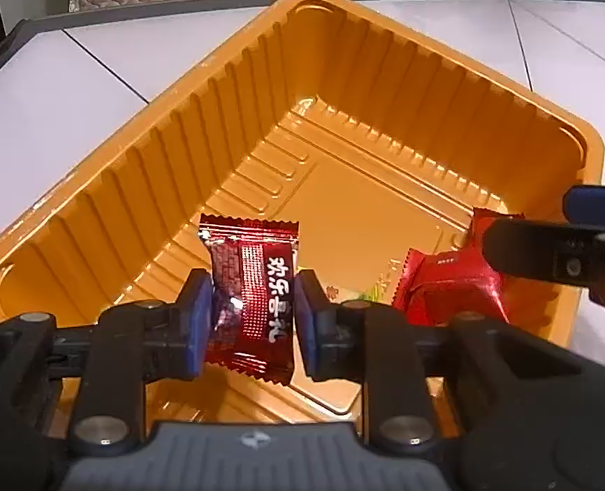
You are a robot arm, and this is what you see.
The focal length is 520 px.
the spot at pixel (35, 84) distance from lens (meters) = 0.315
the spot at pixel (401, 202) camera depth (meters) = 0.306
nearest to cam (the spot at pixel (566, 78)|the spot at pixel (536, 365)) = spot at pixel (536, 365)
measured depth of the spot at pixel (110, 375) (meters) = 0.077
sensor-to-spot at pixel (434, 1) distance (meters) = 0.446
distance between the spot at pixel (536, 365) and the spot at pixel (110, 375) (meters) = 0.070
